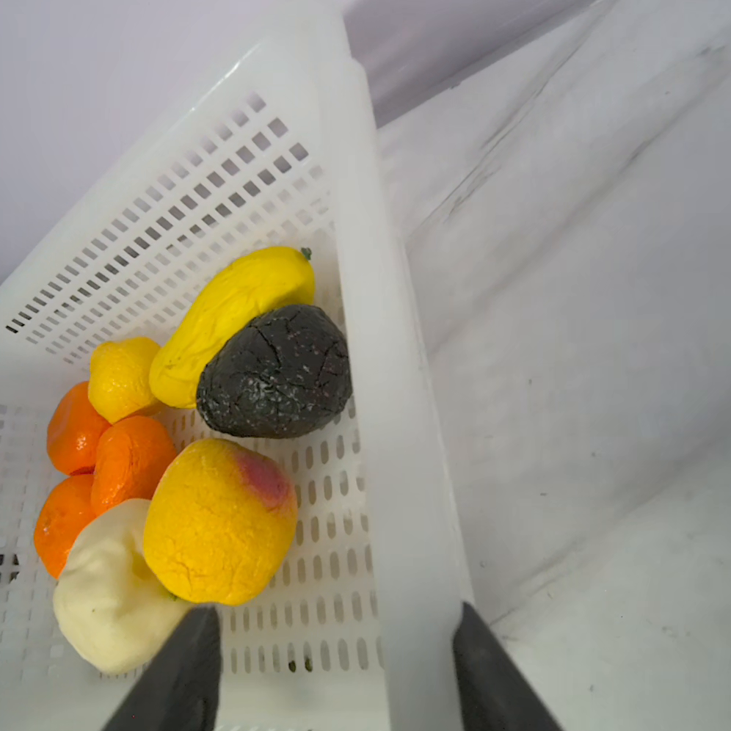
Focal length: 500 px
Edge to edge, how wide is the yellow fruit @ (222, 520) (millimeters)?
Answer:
59 mm
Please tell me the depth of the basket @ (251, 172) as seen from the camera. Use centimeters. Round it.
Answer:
23 cm
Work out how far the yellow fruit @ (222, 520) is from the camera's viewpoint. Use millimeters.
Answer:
196 mm
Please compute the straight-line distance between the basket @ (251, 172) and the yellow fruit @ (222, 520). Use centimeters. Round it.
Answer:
15 cm
